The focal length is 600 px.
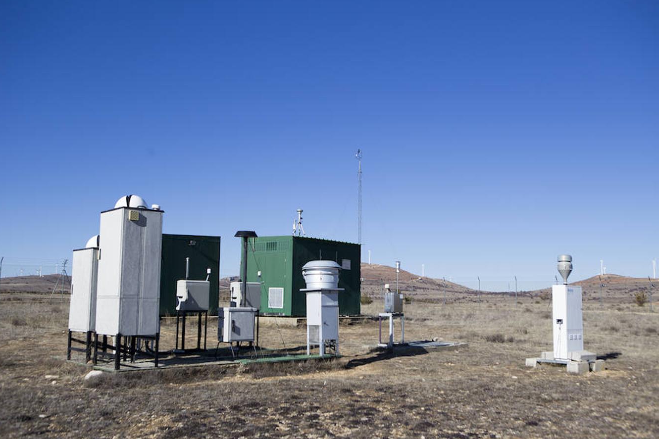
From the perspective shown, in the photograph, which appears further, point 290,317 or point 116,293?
point 290,317

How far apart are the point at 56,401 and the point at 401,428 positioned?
5.12 m

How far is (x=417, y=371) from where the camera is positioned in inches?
537

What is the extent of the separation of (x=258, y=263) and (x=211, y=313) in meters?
3.35

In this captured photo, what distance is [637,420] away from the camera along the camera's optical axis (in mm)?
8684

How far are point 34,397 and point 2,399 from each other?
43 cm

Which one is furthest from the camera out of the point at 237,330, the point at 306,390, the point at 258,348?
the point at 258,348

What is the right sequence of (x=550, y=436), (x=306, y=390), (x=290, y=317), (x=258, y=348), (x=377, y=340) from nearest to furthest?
(x=550, y=436), (x=306, y=390), (x=258, y=348), (x=377, y=340), (x=290, y=317)

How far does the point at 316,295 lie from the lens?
14267 mm

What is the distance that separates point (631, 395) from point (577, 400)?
1.28 metres

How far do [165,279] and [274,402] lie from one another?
17.1 metres

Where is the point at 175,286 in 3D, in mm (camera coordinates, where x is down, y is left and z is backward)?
(2851, 6578, -25520)

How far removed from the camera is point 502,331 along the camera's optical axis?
960 inches

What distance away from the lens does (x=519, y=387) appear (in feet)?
37.3

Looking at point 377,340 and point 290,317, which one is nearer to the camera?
point 377,340

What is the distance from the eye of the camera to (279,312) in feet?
84.3

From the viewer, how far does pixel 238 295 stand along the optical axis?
14505 mm

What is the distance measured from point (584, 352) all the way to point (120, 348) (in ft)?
34.9

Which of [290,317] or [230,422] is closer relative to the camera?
[230,422]

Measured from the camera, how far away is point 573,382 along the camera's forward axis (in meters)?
12.1

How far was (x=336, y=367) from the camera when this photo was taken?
1382cm

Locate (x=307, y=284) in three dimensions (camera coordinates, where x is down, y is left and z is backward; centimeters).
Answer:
(159, 55, -1469)

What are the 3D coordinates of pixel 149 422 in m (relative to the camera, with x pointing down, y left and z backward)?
(2.67, 2.36, -7.88)
